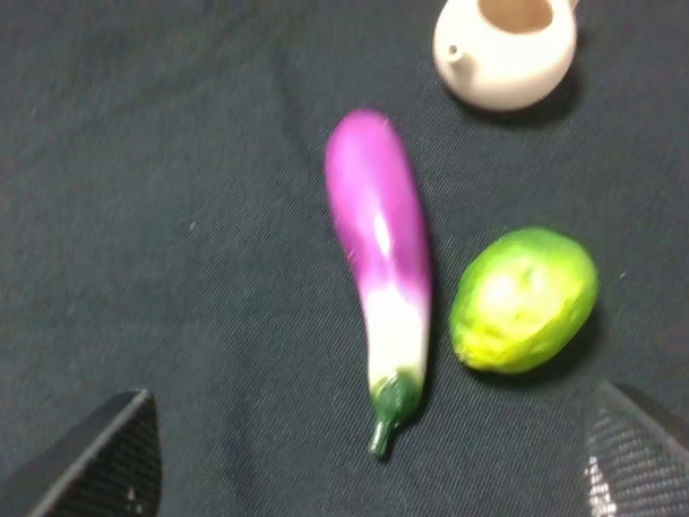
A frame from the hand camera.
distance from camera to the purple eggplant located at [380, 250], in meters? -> 0.362 meters
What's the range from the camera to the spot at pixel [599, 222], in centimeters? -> 42.0 centimeters
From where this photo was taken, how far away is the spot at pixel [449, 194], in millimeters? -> 424 millimeters
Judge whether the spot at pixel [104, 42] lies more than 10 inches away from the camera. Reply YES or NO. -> YES
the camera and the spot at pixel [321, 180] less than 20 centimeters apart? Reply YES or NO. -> NO
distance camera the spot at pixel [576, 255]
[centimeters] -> 34.9 centimeters
